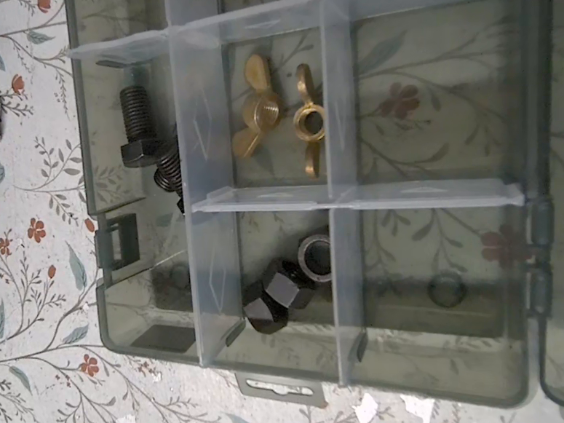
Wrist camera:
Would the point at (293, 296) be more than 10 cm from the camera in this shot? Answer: Yes
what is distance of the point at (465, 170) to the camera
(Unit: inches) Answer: I'd estimate 9.4 in.
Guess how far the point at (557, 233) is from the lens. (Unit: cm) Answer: I'd say 23.2 cm.
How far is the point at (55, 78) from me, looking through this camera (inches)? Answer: Estimated at 11.6 in.
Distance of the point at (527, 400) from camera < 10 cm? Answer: No
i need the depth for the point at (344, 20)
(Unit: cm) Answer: 22.2 cm, roughly.
